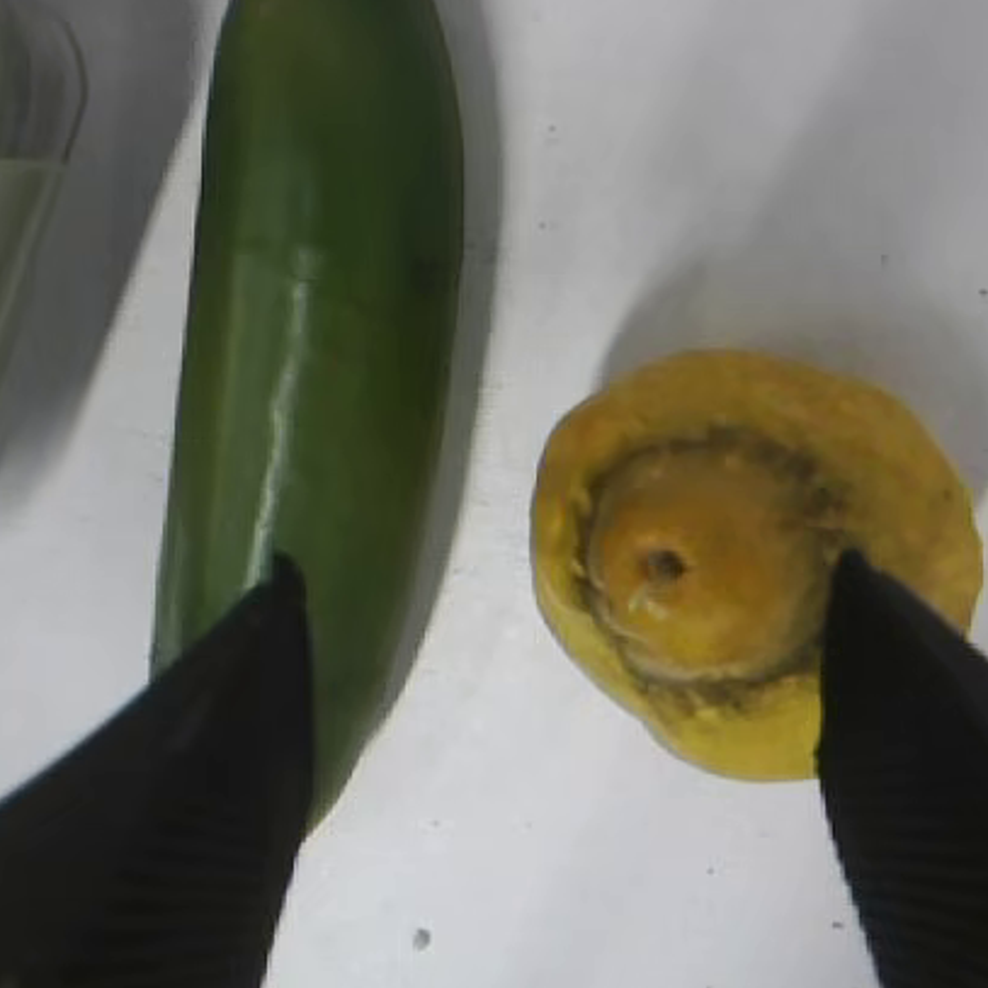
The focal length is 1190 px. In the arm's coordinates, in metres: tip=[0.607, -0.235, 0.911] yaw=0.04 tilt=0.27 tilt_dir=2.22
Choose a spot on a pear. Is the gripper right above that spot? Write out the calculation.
Pear: at (753, 554)
Spot straight below the gripper: (592, 573)
Error right in the image ≈ 0.019 m
Error up in the image ≈ 0.003 m
Image right, in the arm's axes = (cos(yaw), sin(yaw)) = (cos(0.04), sin(0.04)) = (0.999, 0.040)
Image up, in the arm's axes = (-sin(yaw), cos(yaw)) = (-0.040, 0.999)
Move = error right × image right + error up × image up = 0.019 × (0.999, 0.040) + 0.003 × (-0.040, 0.999) = (0.019, 0.004) m
Target = tip + move = (0.607, -0.235) + (0.019, 0.004) = (0.626, -0.231) m
Distance to move = √(0.019² + 0.004²) = 0.019 m
Lined up (within 0.02 m)? 0.019 < 0.02, so yes
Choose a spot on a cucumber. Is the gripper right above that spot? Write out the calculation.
Cucumber: at (316, 304)
Spot straight below the gripper: (592, 573)
Error right in the image ≈ -0.051 m
Error up in the image ≈ 0.027 m
Image right, in the arm's axes = (cos(yaw), sin(yaw)) = (cos(0.04), sin(0.04)) = (0.999, 0.040)
Image up, in the arm's axes = (-sin(yaw), cos(yaw)) = (-0.040, 0.999)
Move = error right × image right + error up × image up = -0.051 × (0.999, 0.040) + 0.027 × (-0.040, 0.999) = (-0.052, 0.025) m
Target = tip + move = (0.607, -0.235) + (-0.052, 0.025) = (0.555, -0.210) m
Distance to move = √((-0.052)² + 0.025²) = 0.058 m
Lined up (within 0.02 m)? 0.058 ≥ 0.02, so no
